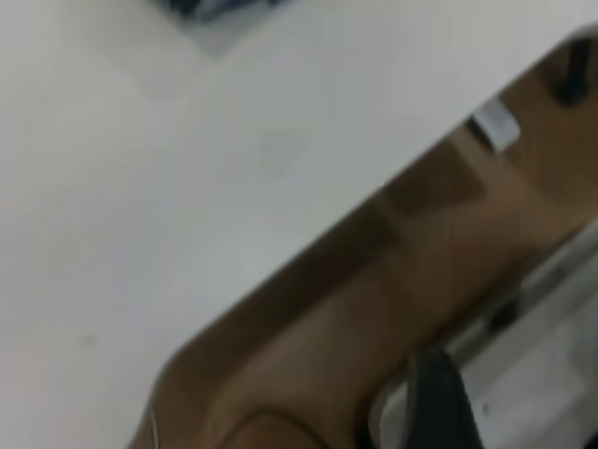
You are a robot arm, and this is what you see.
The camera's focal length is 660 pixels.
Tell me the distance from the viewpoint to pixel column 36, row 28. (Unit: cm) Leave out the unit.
38.4

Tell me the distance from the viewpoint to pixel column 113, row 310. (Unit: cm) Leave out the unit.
34.4

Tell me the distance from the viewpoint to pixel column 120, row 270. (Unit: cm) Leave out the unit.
35.0

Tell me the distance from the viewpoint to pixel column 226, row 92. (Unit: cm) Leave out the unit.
38.3

